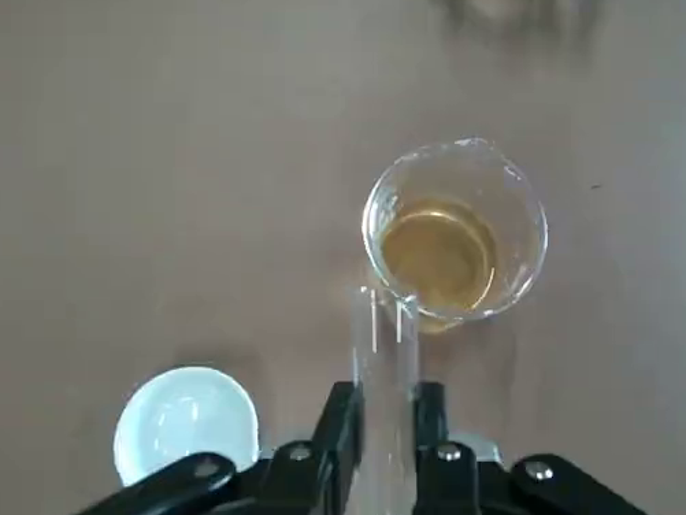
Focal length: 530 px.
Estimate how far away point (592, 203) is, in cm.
34.4
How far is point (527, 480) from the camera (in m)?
0.10
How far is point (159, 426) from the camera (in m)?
0.26
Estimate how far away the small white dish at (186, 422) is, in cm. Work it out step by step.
Actual size ≈ 6.6 cm
Edge pixels: (115, 432), (254, 412)
Size in pixels = √((254 − 115)² + (432 − 412)²) = 140 px
Distance = focal length × actual size ÷ size in pixels = 530 × 6.6 ÷ 140 = 25.0 cm
